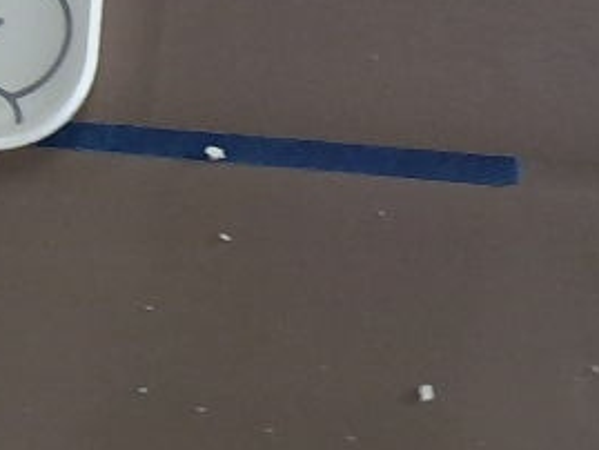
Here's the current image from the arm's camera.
3D distance between the point at (70,43) and the point at (352,444): 16.4 centimeters.
the point at (161,268) depth (from camera): 34.7 centimeters.
the point at (70,43) z-depth: 35.3 centimeters.
real distance the point at (23,446) to the point at (168,143): 11.3 centimeters.
the point at (491,3) depth value: 33.4 centimeters.
